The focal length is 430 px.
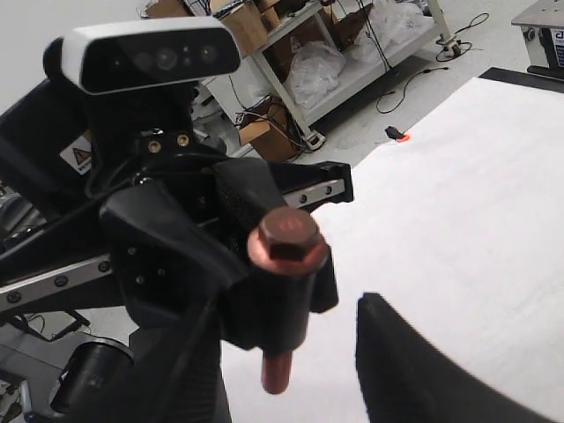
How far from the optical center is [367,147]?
6.837 feet

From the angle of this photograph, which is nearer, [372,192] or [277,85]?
[372,192]

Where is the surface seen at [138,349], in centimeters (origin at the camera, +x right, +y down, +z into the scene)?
(-23.9, 25.2, 70.9)

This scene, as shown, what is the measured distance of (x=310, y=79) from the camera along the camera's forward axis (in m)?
2.466

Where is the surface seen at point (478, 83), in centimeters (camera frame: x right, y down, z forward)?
(31.2, -18.0, 71.7)

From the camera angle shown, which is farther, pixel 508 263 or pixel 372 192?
pixel 372 192

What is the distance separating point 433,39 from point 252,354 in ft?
7.147

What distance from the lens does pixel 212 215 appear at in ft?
0.528

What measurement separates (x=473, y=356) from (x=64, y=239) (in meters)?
0.375

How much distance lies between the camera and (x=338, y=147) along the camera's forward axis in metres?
2.235

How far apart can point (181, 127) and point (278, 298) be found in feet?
0.344

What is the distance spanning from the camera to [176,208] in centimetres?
14.3

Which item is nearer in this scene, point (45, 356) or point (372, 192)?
point (45, 356)

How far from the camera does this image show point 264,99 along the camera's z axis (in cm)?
250.7

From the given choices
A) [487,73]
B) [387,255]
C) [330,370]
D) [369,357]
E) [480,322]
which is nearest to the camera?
[369,357]

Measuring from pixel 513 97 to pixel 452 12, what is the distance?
2284mm

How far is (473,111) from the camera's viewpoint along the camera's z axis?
26.30 inches

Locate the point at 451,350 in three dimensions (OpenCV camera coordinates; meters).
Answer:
(0.157, 0.150, 0.418)

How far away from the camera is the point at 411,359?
0.282 feet

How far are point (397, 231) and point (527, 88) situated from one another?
0.296 m

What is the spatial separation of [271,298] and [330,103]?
2.320 m

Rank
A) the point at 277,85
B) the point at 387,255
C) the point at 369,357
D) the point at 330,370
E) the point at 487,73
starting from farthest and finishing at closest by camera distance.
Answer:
the point at 277,85 → the point at 487,73 → the point at 387,255 → the point at 330,370 → the point at 369,357

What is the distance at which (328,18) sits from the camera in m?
2.669
